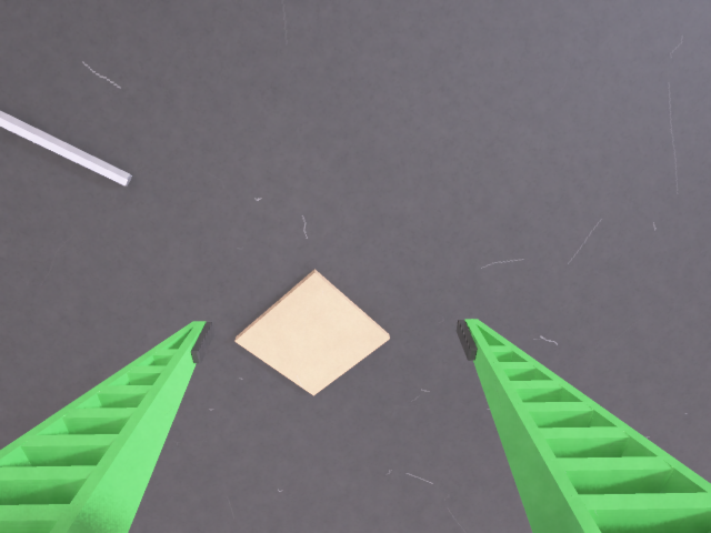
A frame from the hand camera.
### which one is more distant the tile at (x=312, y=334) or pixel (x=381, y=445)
Pixel (x=381, y=445)

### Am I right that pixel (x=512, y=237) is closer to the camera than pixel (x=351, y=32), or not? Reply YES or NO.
NO

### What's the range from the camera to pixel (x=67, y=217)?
166 mm

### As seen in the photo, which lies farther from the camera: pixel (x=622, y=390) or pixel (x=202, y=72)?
Pixel (x=622, y=390)

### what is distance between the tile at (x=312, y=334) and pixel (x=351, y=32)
135 mm

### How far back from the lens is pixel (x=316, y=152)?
163 mm

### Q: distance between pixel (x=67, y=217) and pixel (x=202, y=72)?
84 mm

